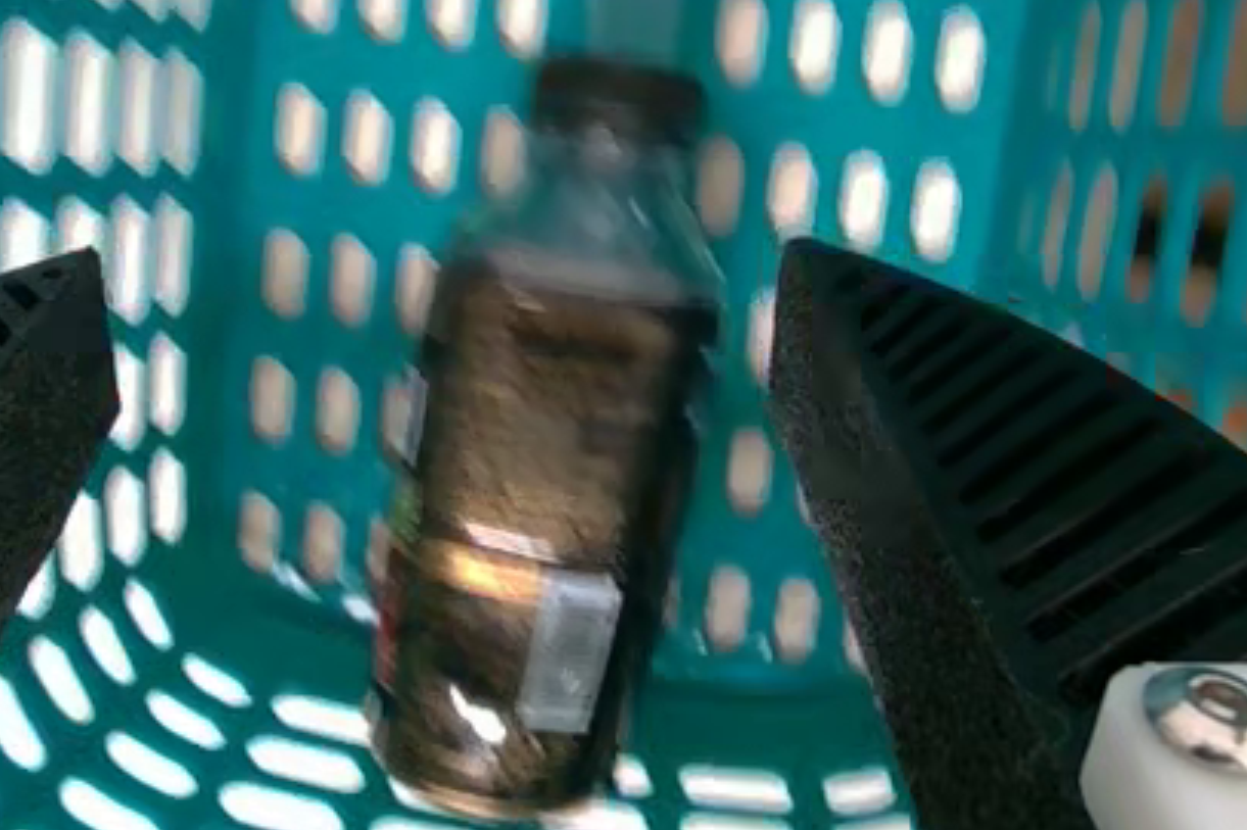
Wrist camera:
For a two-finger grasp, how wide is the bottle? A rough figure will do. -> 6 cm
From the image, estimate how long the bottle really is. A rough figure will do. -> 16 cm
